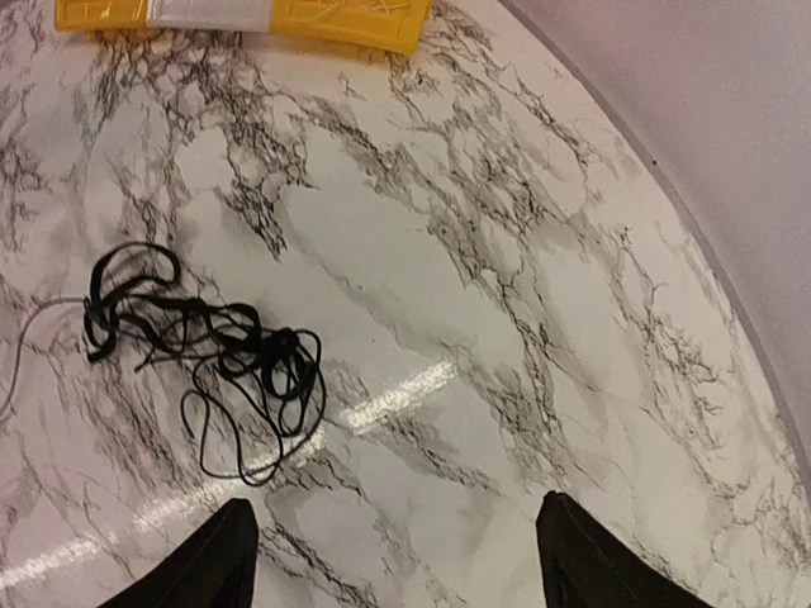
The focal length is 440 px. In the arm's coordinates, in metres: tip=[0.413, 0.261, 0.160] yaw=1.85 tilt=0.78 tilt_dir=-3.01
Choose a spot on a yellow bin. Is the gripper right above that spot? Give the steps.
Yellow bin: at (382, 24)
Going straight down, the gripper lands at: (361, 473)
Offset right in the picture ≈ 0.007 m
Offset up in the picture ≈ 0.315 m
Picture right, in the arm's axes = (cos(yaw), sin(yaw)) = (cos(1.85), sin(1.85)) = (-0.276, 0.961)
Picture up, in the arm's axes = (-sin(yaw), cos(yaw)) = (-0.961, -0.276)
Move = offset right × picture right + offset up × picture up = 0.007 × (-0.276, 0.961) + 0.315 × (-0.961, -0.276) = (-0.305, -0.080) m
New position = tip + move = (0.413, 0.261) + (-0.305, -0.080) = (0.108, 0.181) m
Length of the move = √((-0.305)² + (-0.080)²) = 0.315 m
Lined up (within 0.02 m)? 0.315 ≥ 0.02, so no
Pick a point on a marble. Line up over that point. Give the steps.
Marble: at (440, 209)
Going straight down, the gripper lands at: (361, 473)
Offset right in the picture ≈ 0.053 m
Offset up in the picture ≈ 0.170 m
Picture right, in the arm's axes = (cos(yaw), sin(yaw)) = (cos(1.85), sin(1.85)) = (-0.276, 0.961)
Picture up, in the arm's axes = (-sin(yaw), cos(yaw)) = (-0.961, -0.276)
Move = offset right × picture right + offset up × picture up = 0.053 × (-0.276, 0.961) + 0.170 × (-0.961, -0.276) = (-0.178, 0.004) m
New position = tip + move = (0.413, 0.261) + (-0.178, 0.004) = (0.235, 0.265) m
Length of the move = √((-0.178)² + 0.004²) = 0.178 m
Lined up before the move (within 0.02 m)? 0.178 ≥ 0.02, so no
